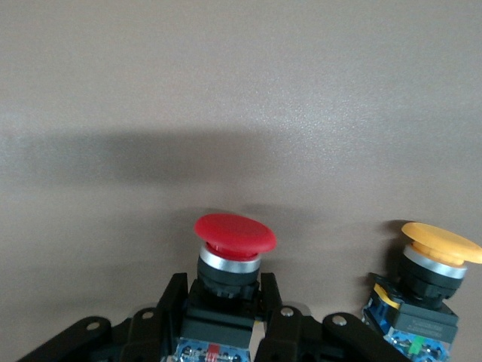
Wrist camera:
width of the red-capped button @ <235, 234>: 0.04 m
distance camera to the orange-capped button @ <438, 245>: 0.14 m
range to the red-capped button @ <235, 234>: 0.13 m
